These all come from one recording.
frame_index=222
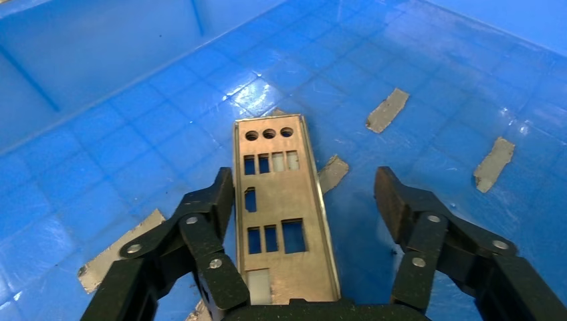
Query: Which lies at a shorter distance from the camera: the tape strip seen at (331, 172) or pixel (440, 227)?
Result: pixel (440, 227)
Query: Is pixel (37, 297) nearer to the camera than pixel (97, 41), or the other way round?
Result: pixel (37, 297)
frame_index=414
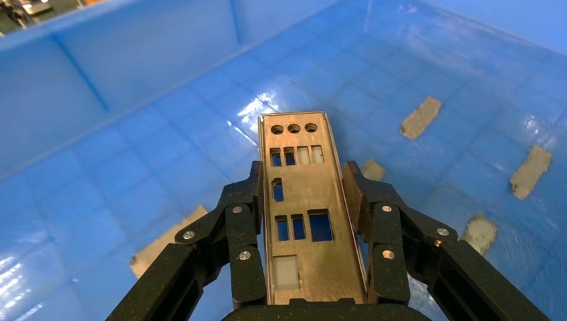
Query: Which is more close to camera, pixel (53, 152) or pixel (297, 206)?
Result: pixel (297, 206)
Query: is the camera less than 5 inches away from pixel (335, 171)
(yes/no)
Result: no
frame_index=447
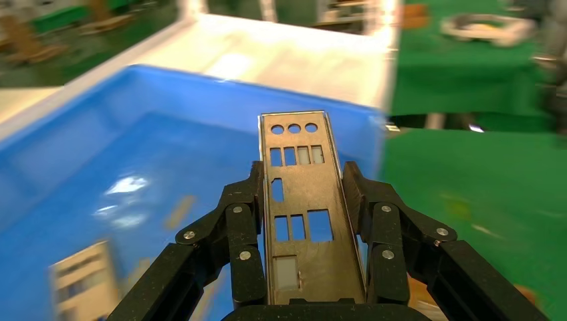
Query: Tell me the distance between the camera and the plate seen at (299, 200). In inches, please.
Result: 6.1 inches
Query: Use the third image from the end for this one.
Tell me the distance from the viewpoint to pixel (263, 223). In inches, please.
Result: 5.9 inches
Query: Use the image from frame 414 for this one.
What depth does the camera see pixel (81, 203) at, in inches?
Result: 6.6 inches
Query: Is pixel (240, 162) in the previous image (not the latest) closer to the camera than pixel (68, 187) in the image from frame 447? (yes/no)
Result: yes
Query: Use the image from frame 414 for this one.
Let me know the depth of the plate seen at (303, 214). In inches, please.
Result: 6.0 inches
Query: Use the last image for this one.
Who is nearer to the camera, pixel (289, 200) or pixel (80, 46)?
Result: pixel (289, 200)
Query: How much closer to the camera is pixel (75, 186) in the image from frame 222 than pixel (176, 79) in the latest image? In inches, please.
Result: 7.5 inches
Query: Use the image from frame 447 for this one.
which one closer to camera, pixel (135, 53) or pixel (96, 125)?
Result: pixel (96, 125)
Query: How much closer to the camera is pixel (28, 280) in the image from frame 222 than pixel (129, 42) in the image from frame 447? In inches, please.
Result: 95.5 inches
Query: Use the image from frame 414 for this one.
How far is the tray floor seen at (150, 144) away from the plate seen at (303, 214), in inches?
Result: 4.5 inches
